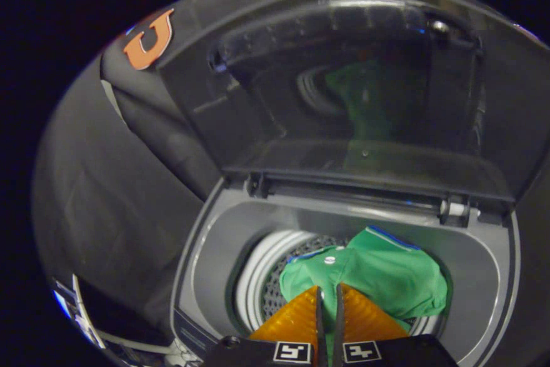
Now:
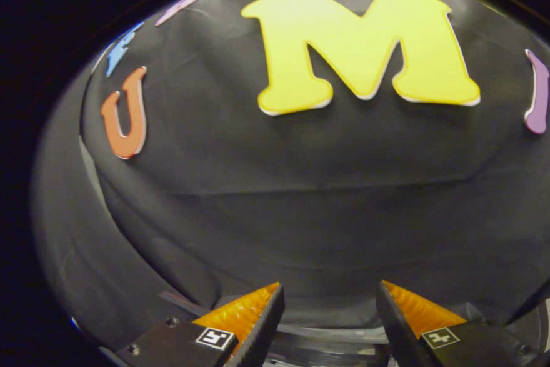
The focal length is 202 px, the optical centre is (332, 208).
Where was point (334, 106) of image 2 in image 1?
out of view
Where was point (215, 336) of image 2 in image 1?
on the gripper
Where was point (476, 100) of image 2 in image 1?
out of view
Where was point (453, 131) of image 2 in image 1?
out of view
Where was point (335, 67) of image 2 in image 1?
out of view
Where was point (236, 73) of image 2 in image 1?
out of view
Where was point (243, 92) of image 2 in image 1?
out of view
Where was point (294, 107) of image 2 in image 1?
out of view
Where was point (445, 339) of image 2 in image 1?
on the gripper
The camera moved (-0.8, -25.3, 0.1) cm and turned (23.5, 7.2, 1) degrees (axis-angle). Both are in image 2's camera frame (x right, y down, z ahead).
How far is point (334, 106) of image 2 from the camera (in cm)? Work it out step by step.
In image 1: out of view, so can't triangulate
Depth ≈ 27.8 cm
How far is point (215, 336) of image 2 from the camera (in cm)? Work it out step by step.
In image 1: it moves with the camera, so can't triangulate
Depth ≈ 6.1 cm
